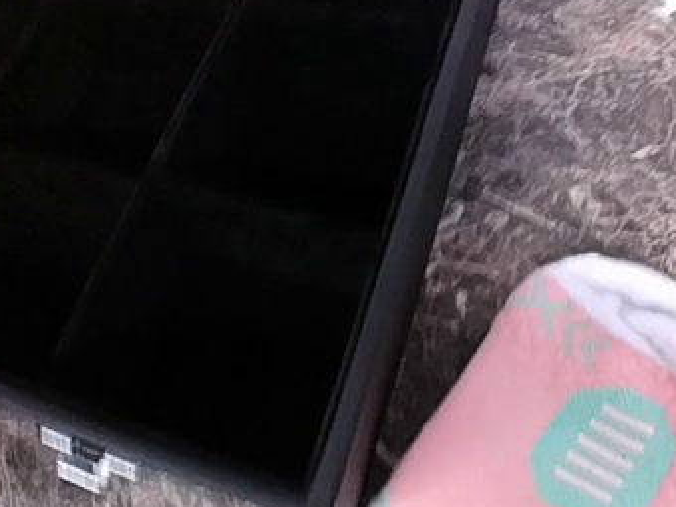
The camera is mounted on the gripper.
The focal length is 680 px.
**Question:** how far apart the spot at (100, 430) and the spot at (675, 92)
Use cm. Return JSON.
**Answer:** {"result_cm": 26.7}

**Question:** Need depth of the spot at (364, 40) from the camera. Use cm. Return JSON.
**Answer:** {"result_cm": 23.1}

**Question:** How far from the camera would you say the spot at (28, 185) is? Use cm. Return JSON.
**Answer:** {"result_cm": 22.1}

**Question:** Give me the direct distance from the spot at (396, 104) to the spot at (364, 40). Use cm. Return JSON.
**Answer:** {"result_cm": 3.1}

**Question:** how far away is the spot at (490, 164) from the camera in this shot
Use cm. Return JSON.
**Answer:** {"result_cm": 26.9}

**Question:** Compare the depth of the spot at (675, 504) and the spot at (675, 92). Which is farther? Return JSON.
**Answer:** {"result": "spot at (675, 92)"}

